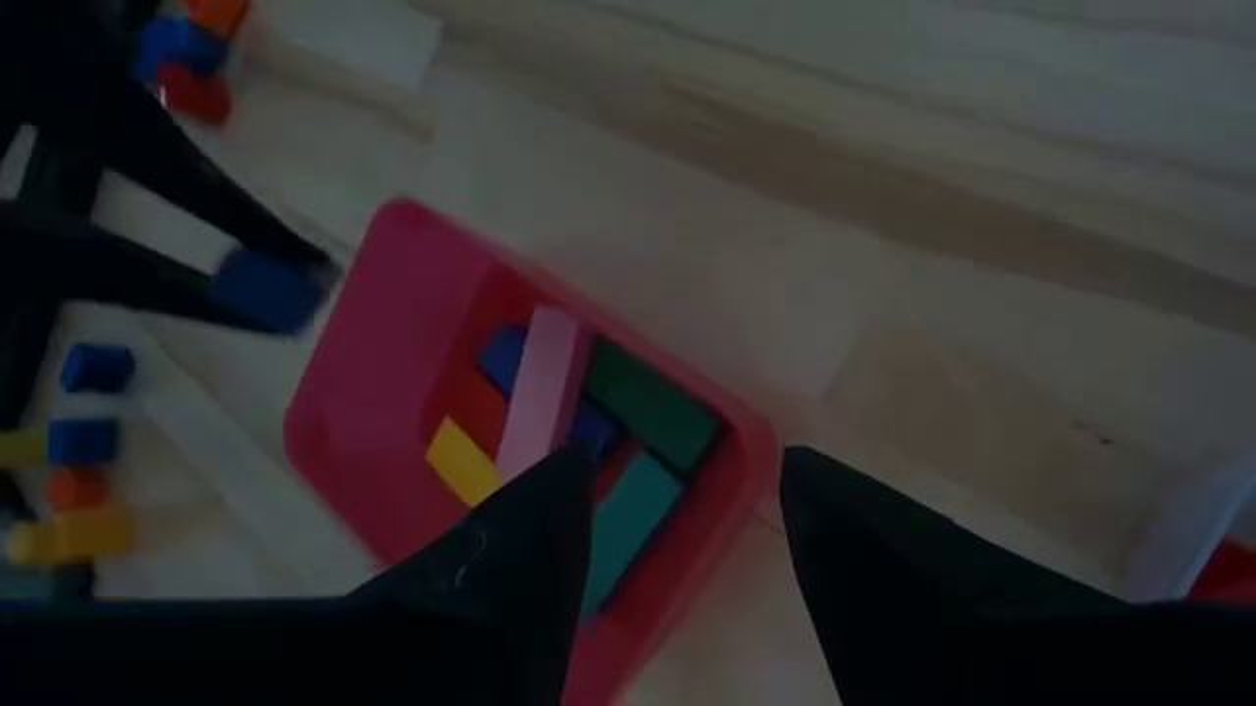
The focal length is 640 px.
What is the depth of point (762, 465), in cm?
24.5
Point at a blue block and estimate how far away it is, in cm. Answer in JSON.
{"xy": [99, 371], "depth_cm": 44.6}
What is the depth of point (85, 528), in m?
0.428
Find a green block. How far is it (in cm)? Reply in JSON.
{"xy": [664, 418], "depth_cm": 25.6}
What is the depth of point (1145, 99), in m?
0.200
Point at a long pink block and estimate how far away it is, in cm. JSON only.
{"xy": [556, 350], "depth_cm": 27.0}
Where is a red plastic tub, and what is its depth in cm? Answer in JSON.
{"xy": [438, 285], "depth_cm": 32.1}
